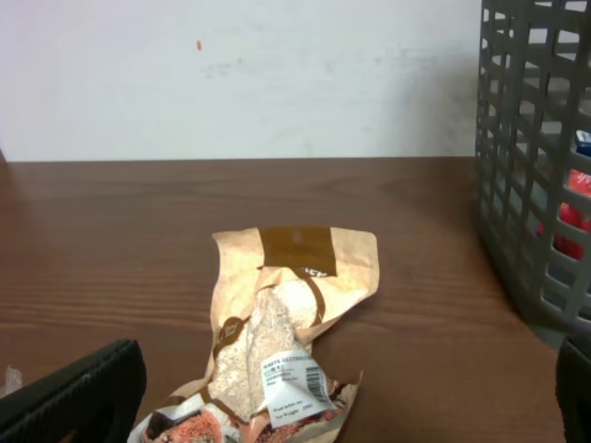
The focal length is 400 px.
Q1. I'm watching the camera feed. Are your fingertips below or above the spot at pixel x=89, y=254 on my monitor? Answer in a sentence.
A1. In the image, the fingertips are below the spot at pixel x=89, y=254.

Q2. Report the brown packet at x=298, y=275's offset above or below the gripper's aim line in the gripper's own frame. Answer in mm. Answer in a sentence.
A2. Go 113 millimeters down.

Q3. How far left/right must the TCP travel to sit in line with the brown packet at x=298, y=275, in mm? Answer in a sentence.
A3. I'd say 28 millimeters to the left.

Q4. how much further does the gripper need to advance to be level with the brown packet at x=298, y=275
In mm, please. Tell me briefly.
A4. 208 millimeters more.

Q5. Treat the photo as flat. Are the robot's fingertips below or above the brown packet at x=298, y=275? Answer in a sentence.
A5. In the photo, the robot's fingertips are below the brown packet at x=298, y=275.

